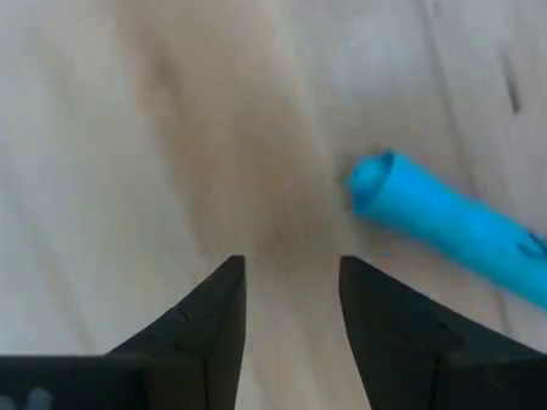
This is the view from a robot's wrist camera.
Q: Based on this photo, what's the distance between the blue marker seen at (487, 254) and the spot at (139, 231)? Reply in plain English.
A: They're about 9.2 centimetres apart.
Q: Based on this photo, what's the distance between the spot at (209, 377) and the spot at (166, 282)? Reply in plain English.
A: They're about 6.0 centimetres apart.
Q: Based on this photo, what's the distance between the spot at (392, 92) and the spot at (365, 274)? Reply in plain English.
A: They're about 4.9 centimetres apart.
Q: Based on this photo, what's the distance between the spot at (540, 38) and the spot at (330, 60)? Reply in plain English.
A: They're about 5.4 centimetres apart.
Q: Which has the larger depth value, the spot at (365, 274) or the spot at (139, 231)? Reply in plain English.
A: The spot at (139, 231) sits farther back.
Q: Answer this for the image: the spot at (209, 377) closer to the camera than the spot at (166, 282)?
A: yes
Q: For this image, determine the depth of the blue marker seen at (487, 254). Reply in plain English.
A: Approximately 9.9 centimetres.
Q: In this picture, how far from the camera is the spot at (392, 92)? Reply in plain English.
A: Roughly 10.7 centimetres from the viewpoint.
